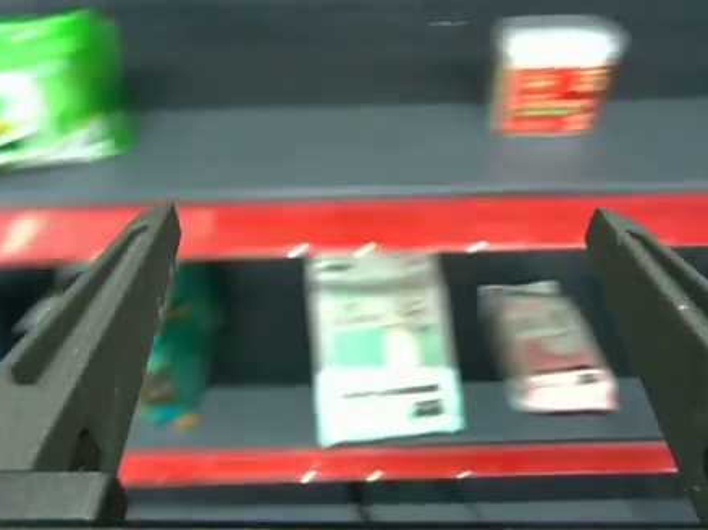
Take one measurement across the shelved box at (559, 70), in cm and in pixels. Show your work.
True size ≈ 9.8 cm
Endpoints: (559, 15), (559, 134)
Size in pixels = 134 − 15 = 119 px
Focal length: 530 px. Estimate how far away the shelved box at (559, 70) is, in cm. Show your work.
Distance = focal length × true size ÷ size in pixels = 530 × 9.8 ÷ 119 = 43.6 cm
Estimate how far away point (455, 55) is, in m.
0.596
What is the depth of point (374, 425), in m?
0.690
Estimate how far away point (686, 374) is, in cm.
9.3
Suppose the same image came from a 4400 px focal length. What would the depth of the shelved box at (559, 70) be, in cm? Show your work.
Distance = focal length × true size ÷ size in pixels = 4400 × 9.8 ÷ 119 = 362.4 cm
